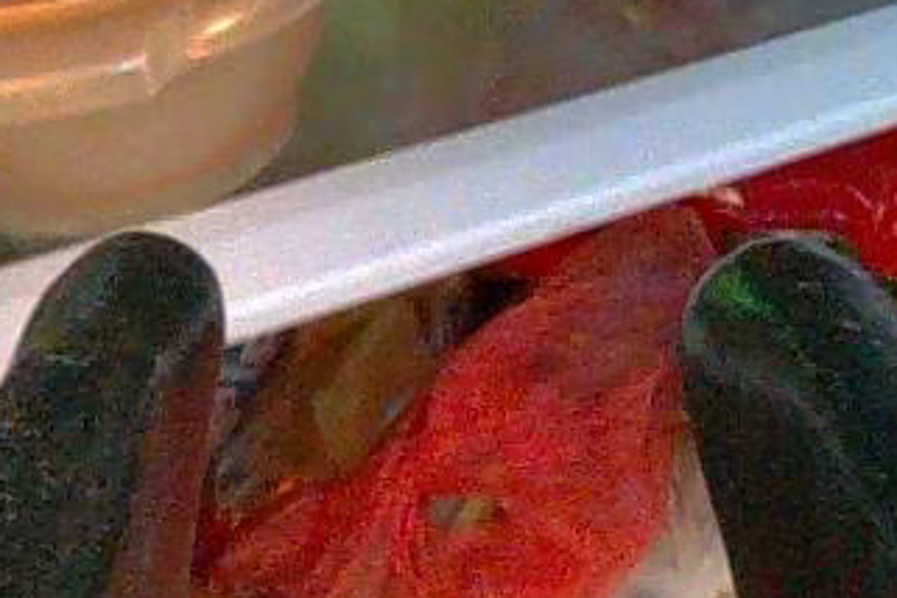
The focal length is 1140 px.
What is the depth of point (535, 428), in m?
0.34
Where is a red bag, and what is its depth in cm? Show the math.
Pixel: (540, 437)
Endpoints: (436, 379), (614, 594)
Apparent size = √((614 − 436)² + (594 − 379)²) = 279 px
Real size ≈ 8.4 cm
Depth = focal length × real size ÷ apparent size = 1140 × 8.4 ÷ 279 = 34.3 cm
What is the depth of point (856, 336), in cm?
8.3
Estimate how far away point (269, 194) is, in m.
0.24
